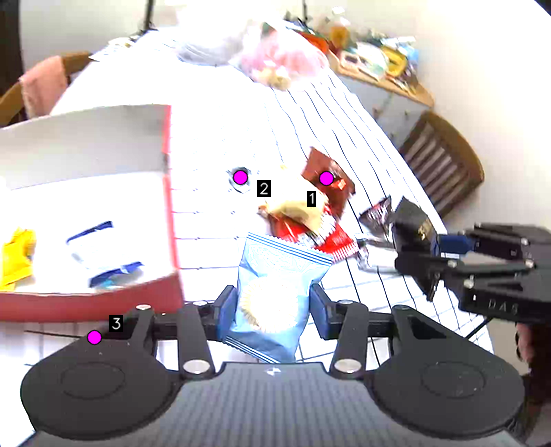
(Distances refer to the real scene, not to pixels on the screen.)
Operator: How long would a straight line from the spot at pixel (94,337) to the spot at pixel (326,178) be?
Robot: approximately 325 mm
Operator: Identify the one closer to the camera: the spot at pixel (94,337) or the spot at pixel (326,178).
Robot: the spot at pixel (94,337)
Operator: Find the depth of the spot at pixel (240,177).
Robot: approximately 356 mm
